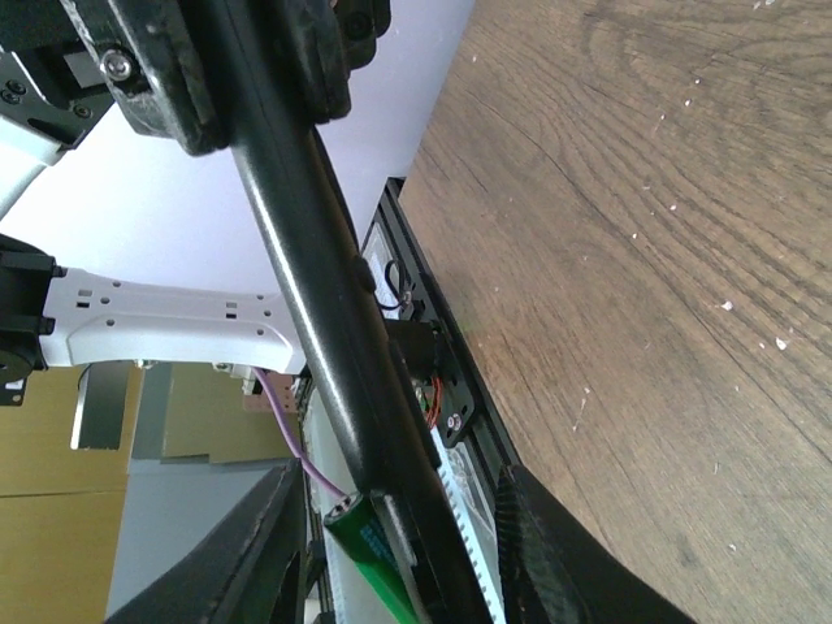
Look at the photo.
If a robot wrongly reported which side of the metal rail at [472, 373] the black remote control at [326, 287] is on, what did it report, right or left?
right

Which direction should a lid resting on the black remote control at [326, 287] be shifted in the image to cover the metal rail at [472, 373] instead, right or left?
right

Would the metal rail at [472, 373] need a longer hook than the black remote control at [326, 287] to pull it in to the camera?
yes

